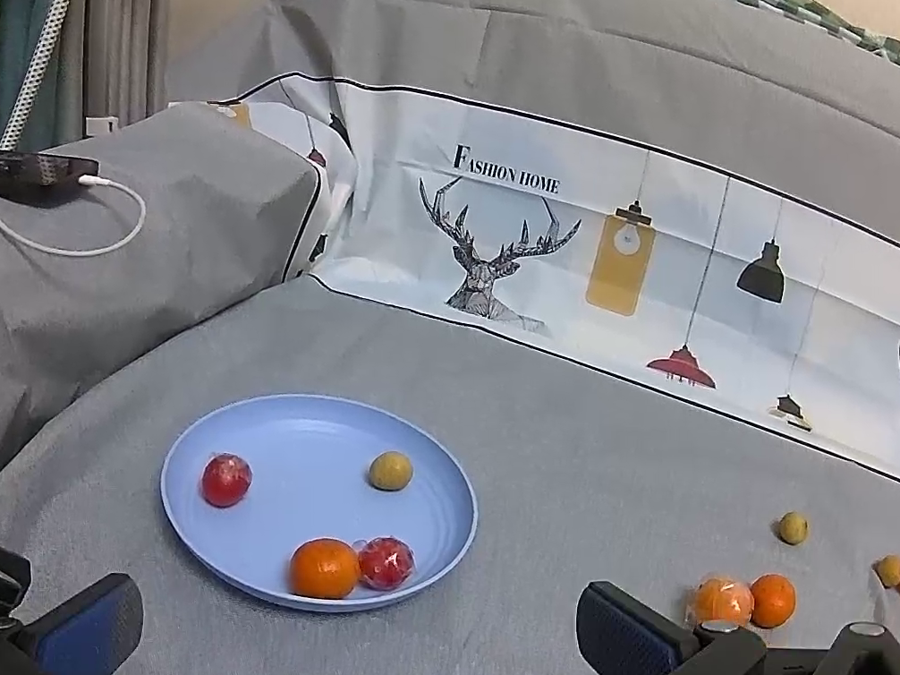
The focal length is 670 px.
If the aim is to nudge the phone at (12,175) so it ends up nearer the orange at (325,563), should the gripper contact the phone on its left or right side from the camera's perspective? Left
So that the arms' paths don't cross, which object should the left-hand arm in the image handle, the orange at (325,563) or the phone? The phone
